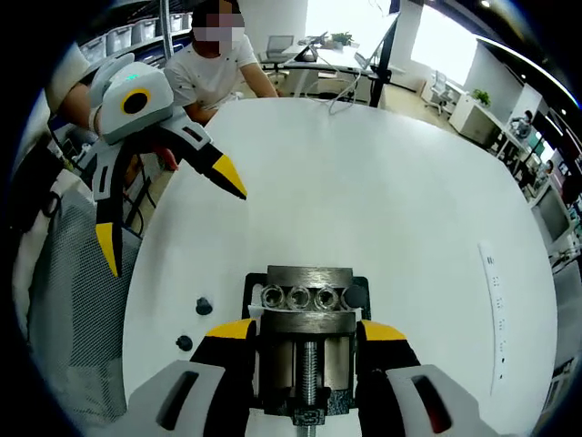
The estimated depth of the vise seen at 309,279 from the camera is 16.7 cm.
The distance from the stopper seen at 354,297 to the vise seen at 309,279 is 4.4 cm.
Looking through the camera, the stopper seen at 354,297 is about 14.1 cm away.
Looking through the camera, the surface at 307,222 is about 24.9 cm away.
